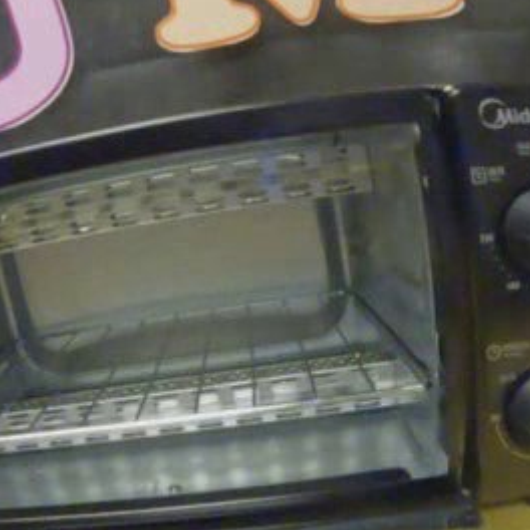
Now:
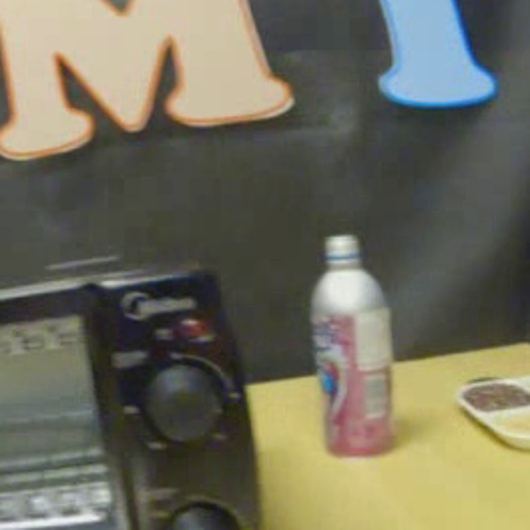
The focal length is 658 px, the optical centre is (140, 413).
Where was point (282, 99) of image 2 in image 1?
[453, 0]
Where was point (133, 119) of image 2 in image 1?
[302, 13]
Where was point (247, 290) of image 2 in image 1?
hidden
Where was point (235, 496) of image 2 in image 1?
out of view
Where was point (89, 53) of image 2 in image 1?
out of view
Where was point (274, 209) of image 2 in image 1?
hidden
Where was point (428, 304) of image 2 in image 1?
out of view
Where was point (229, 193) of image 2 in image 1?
hidden
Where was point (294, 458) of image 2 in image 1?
out of view
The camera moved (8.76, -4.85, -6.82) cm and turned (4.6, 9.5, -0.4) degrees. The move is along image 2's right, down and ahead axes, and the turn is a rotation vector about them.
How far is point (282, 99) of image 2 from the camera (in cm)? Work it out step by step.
Match in image 1: (453, 0)
Lens distortion: too large to triangulate
Depth by eye ≈ 66.4 cm
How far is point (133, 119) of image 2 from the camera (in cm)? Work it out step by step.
Match in image 1: (302, 13)
Lens distortion: too large to triangulate
Depth by eye ≈ 68.3 cm
